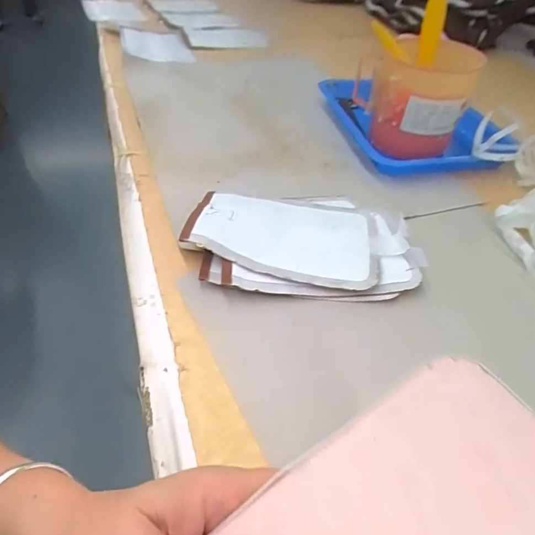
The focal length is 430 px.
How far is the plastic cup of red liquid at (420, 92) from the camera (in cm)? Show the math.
Edges: (416, 35), (416, 159)
Real size ≈ 15.9 cm
Size in the image = 159 - 35 = 124 px
Distance from the camera = focal length * real size / size in the image = 430 * 15.9 / 124 = 55.1 cm
